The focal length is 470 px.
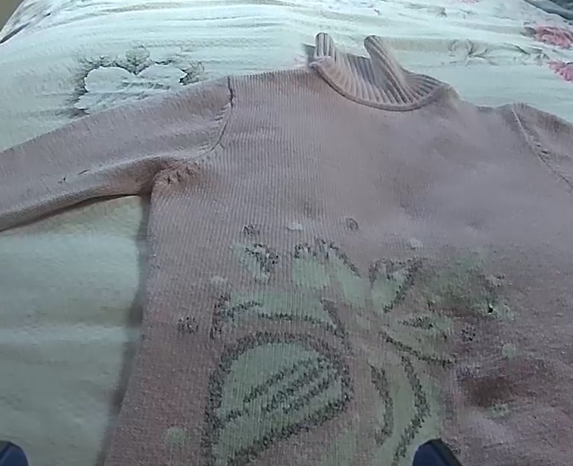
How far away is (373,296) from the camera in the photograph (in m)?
0.317

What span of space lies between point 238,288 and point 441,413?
15.5 centimetres

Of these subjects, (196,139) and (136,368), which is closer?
(136,368)

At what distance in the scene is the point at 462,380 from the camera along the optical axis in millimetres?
291

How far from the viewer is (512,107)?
1.657ft

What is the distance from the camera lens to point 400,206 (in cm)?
39.9

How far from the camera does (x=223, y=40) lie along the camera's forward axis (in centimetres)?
59.4

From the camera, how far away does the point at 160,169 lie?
0.374m

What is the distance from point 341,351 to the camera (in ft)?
0.895

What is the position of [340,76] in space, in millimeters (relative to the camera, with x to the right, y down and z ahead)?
(65, -181, 515)

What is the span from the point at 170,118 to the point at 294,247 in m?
0.207

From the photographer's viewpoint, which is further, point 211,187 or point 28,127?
point 28,127

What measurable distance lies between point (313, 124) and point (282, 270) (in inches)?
7.98

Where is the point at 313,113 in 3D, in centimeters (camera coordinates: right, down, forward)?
(2.9, -12.2, 46.6)

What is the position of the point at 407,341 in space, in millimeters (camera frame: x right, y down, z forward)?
(83, 71, 304)

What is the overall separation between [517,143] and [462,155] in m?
0.082

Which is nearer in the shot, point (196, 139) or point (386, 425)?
point (386, 425)

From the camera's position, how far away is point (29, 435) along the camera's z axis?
20.8cm

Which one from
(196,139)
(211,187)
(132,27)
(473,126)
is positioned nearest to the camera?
(211,187)

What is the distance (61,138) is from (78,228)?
5.52 inches

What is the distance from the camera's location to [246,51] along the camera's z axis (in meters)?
0.566

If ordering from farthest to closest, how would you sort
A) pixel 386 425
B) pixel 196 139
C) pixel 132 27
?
pixel 132 27, pixel 196 139, pixel 386 425

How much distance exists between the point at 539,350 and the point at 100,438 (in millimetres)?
299
